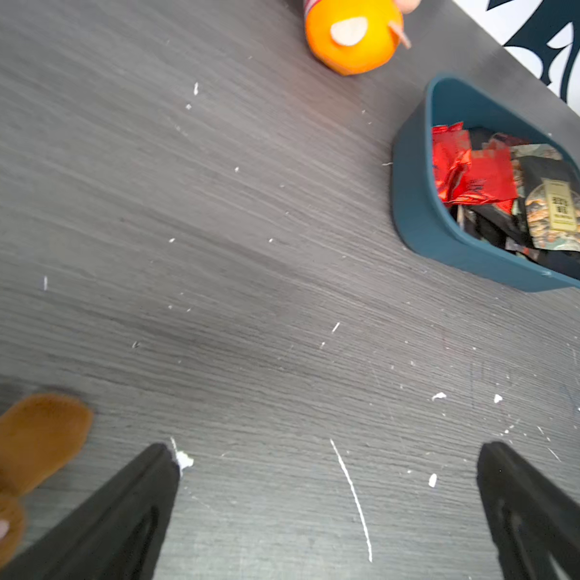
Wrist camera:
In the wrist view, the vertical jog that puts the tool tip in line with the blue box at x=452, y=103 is 9.0 centimeters up.
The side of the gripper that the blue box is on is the right.
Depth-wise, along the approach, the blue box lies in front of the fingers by 30.8 centimeters.
